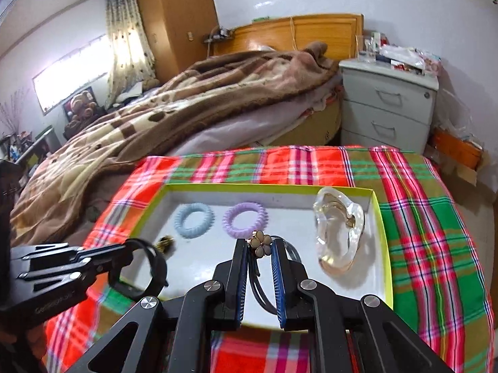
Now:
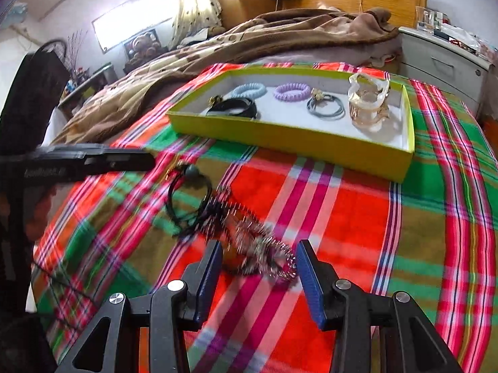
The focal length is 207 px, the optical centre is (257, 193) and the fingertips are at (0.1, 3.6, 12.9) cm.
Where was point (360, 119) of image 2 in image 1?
[331, 268]
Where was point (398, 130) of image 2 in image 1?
[370, 255]
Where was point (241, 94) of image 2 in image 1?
[187, 224]
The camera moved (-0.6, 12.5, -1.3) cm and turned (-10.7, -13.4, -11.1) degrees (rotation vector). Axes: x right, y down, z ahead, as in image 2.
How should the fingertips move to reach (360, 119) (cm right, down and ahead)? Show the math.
Same point in image 1: (331, 268)
Lens distortion: too large to triangulate
Estimated depth ~ 17.3 cm
Right of the camera ~ 10.0 cm
Down from the camera ~ -7.2 cm
Offset = (right, down, depth) - fingertips = (10.0, -7.2, 17.3) - (0.1, 3.6, 12.9) = (9.9, -10.8, 4.4) cm
Between the fingers? no
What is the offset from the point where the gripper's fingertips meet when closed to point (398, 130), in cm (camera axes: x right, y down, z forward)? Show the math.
Same point in image 1: (370, 255)
Lens distortion: too large to triangulate
Estimated depth ~ 17.6 cm
Right of the camera ~ 15.1 cm
Down from the camera ~ -6.8 cm
Offset = (right, down, depth) - fingertips = (15.1, -6.8, 17.6) - (0.1, 3.6, 12.9) = (15.0, -10.4, 4.7) cm
Between the fingers? no
